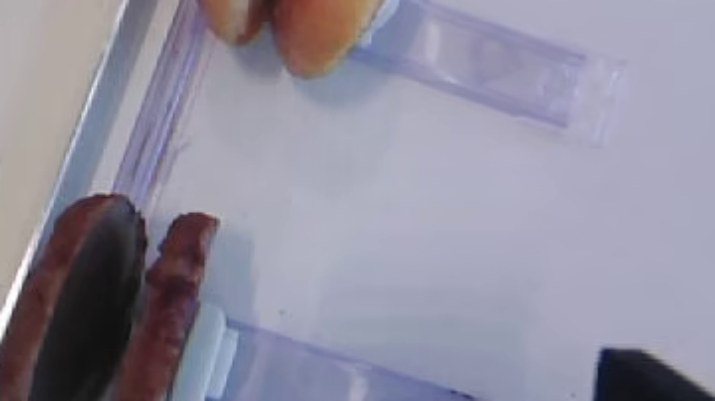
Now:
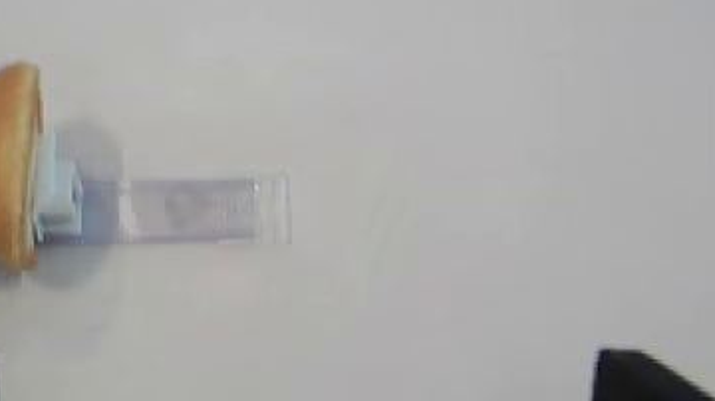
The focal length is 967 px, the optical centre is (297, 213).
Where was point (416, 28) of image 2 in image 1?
out of view
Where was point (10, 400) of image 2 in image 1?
[236, 215]
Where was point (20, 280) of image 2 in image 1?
[280, 79]
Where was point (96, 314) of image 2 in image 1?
[355, 151]
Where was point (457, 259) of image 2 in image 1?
out of view
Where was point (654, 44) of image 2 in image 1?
out of view
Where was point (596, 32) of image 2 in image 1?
out of view
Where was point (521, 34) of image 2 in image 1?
out of view
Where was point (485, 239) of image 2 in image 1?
out of view
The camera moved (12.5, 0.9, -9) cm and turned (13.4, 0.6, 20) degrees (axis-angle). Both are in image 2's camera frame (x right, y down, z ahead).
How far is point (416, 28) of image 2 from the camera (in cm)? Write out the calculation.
In image 1: out of view, so can't triangulate
Estimated depth: about 53.8 cm
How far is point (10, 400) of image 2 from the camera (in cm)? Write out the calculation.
In image 1: (236, 215)
Lens distortion: small
With the camera's turn undone = (236, 215) rotated by (-13.4, -0.6, -20) degrees = (269, 464)
Shift in x = 269 - 10 = 259 px
Pixels from centre = 269 - 297 = -28 px
Depth = (focal length * move right - pixels from centre * move ahead) / shift = (967 * 12.5 - (-28) * (-9)) / 259 = (12087.5 - 252) / 259 = 11835.5 / 259 = 45.7 cm
